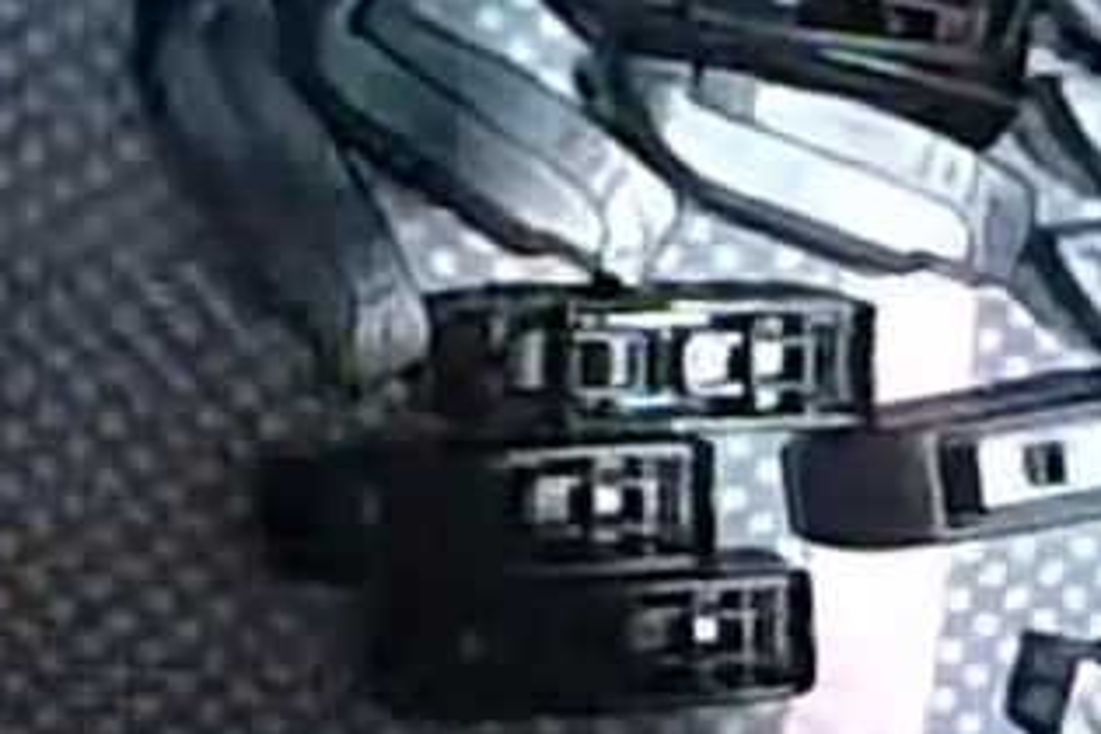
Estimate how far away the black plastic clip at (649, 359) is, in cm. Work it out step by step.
Endpoints: (428, 359), (873, 359)
Actual size ≈ 5.6 cm
Apparent size = 873 - 428 = 445 px
Focal length ≈ 2420 px
Distance = focal length * actual size / apparent size = 2420 * 5.6 / 445 = 30.5 cm
